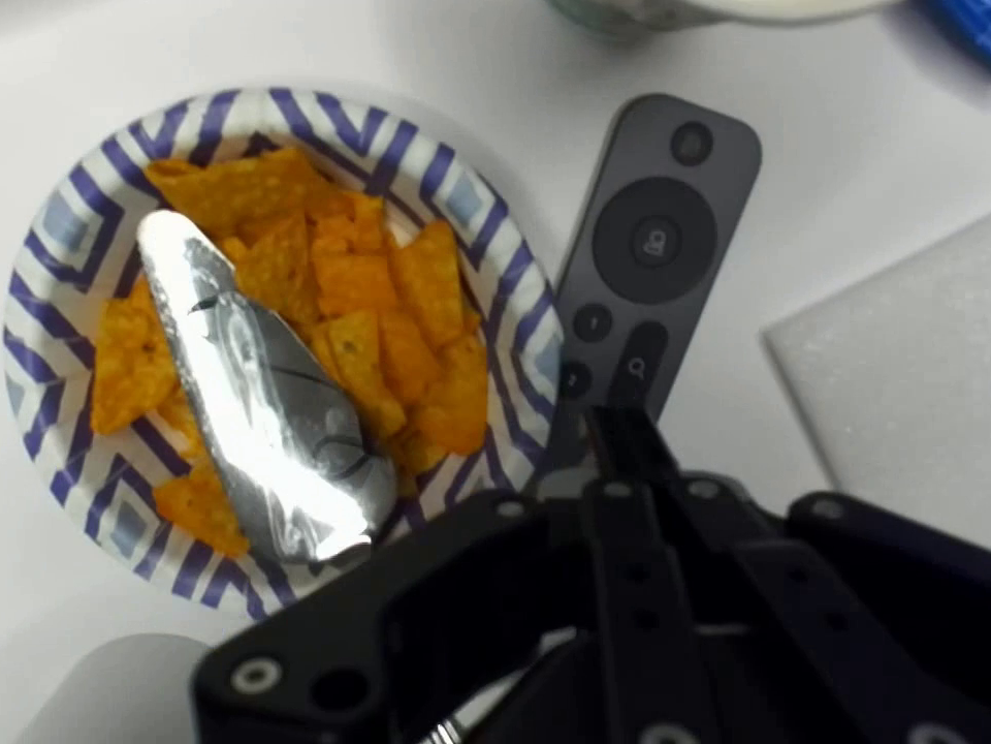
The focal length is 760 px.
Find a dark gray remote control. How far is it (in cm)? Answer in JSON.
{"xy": [678, 168], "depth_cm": 23.0}
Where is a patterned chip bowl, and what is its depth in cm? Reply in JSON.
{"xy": [371, 151], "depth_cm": 19.9}
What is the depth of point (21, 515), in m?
0.250
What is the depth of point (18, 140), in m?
0.221
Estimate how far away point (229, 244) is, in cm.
21.6
